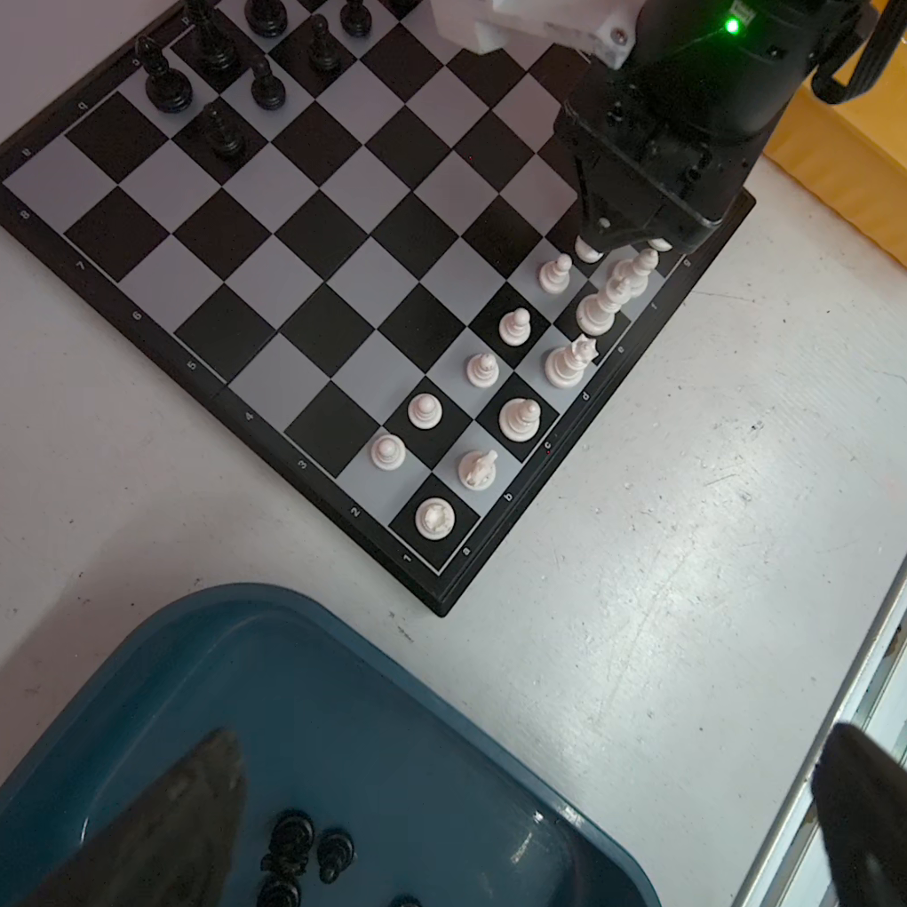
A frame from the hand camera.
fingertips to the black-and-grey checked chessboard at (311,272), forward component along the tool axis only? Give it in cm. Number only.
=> 23.1
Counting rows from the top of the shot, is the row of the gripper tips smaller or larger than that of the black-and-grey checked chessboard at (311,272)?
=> larger
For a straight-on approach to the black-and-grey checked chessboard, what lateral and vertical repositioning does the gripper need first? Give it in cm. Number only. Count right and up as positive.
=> -10.0, 2.1
